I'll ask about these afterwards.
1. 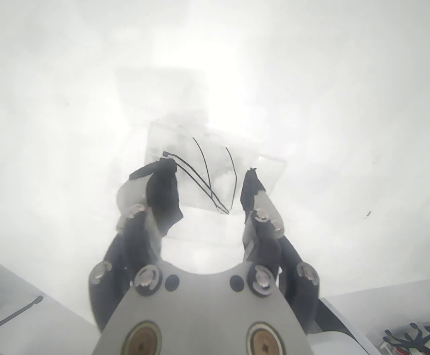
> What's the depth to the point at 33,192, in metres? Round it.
0.15
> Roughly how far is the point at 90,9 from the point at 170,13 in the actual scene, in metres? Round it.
0.05
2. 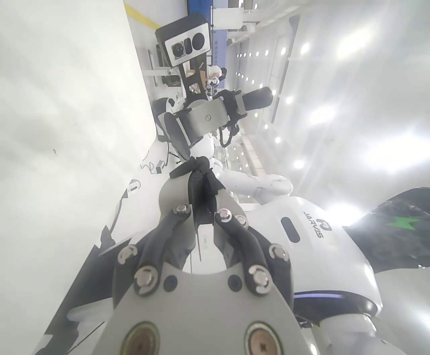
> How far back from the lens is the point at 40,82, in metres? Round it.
0.25
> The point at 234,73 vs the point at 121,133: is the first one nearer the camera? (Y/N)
N
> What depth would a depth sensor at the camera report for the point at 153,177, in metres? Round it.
2.41
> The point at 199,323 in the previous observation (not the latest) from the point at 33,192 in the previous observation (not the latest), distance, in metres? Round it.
0.21
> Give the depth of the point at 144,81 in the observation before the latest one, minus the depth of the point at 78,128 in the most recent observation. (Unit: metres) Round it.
-0.20
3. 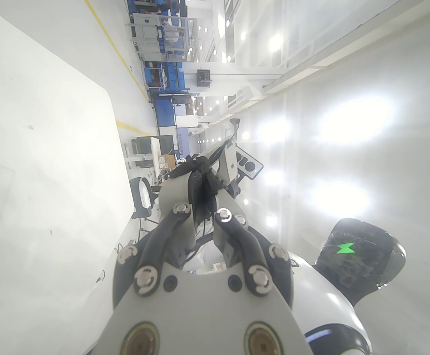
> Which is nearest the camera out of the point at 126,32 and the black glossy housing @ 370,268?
black glossy housing @ 370,268
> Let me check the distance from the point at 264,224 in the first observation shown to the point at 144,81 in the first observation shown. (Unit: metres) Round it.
0.13
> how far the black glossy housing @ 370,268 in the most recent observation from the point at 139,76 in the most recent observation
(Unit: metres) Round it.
5.66
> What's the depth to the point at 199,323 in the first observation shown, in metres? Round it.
0.05
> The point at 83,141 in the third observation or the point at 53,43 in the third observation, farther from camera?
point at 53,43 in the third observation
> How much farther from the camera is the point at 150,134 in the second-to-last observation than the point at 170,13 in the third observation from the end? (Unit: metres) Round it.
0.60
